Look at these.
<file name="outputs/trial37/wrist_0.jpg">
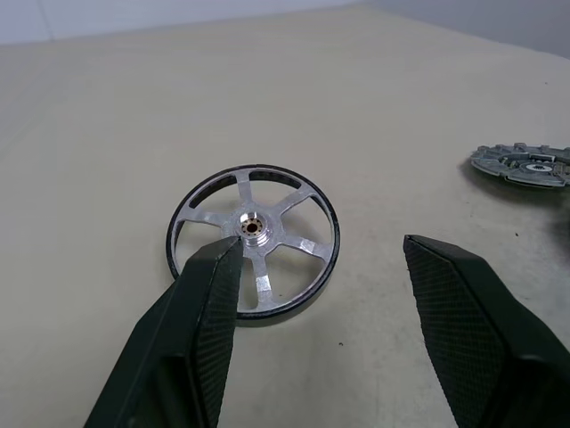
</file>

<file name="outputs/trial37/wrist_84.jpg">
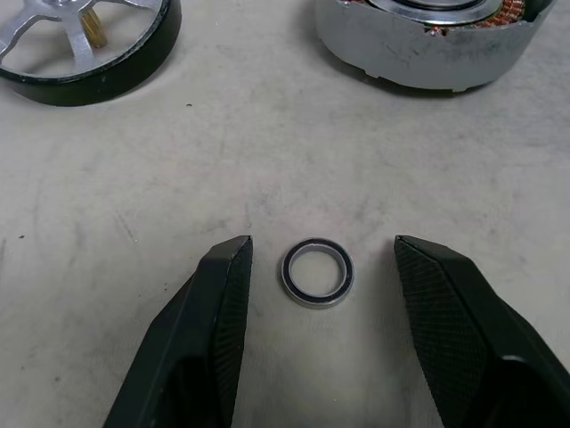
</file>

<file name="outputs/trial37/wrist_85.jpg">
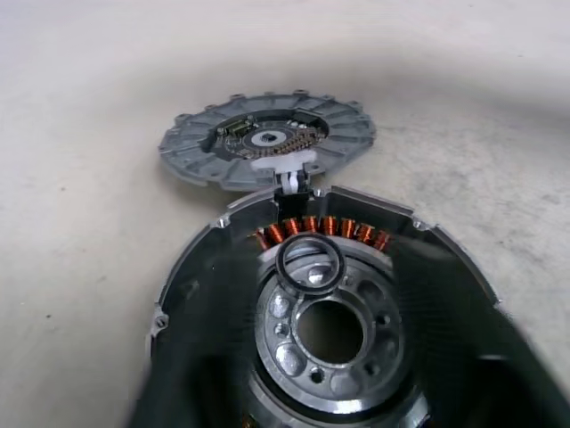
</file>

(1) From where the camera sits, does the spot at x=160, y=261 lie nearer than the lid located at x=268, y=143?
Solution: yes
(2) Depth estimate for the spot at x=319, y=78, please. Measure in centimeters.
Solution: 20.8 cm
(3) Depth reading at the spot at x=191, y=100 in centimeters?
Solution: 19.0 cm
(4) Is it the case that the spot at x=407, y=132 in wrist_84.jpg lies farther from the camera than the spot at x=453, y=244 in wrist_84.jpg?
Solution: yes
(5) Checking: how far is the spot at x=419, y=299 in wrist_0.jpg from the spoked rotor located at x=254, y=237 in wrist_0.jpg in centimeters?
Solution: 7.7 cm
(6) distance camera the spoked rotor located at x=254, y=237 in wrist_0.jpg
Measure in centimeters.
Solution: 15.3 cm
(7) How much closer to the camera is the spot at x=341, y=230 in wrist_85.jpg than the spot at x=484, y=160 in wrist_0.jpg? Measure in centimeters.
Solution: 11.5 cm
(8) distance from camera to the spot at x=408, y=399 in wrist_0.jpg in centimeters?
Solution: 12.9 cm
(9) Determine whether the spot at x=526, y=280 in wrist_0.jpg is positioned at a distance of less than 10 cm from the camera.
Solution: no
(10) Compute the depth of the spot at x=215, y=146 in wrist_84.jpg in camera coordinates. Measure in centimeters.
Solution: 12.9 cm
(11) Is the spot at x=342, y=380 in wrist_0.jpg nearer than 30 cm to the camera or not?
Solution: yes
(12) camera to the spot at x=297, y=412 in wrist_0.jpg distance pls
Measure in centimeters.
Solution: 12.4 cm
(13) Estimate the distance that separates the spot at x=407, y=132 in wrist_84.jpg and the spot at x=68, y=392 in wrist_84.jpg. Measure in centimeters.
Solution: 13.4 cm
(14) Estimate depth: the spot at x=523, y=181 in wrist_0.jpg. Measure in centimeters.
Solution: 21.0 cm
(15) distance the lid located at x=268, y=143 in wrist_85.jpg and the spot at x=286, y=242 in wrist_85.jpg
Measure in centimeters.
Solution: 5.6 cm
